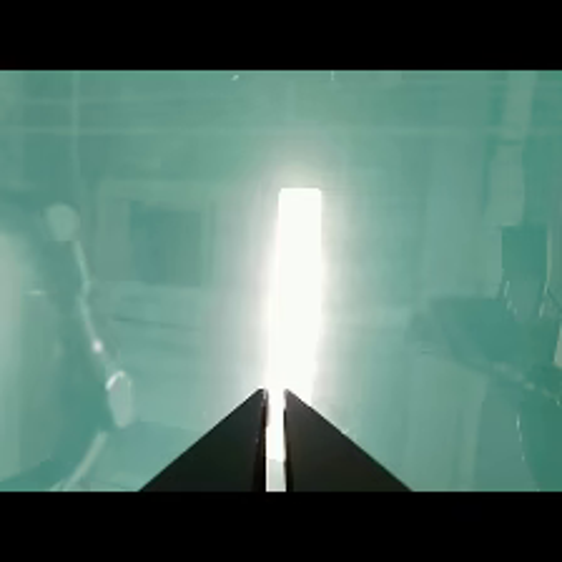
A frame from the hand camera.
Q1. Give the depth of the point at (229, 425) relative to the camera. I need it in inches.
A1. Depth: 6 inches.

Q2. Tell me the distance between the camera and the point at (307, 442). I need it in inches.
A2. It's roughly 6 inches from the lens.

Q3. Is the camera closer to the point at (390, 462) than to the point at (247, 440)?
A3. No

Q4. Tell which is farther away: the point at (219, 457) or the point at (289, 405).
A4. The point at (289, 405) is deeper.

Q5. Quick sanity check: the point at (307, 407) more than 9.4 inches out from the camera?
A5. No

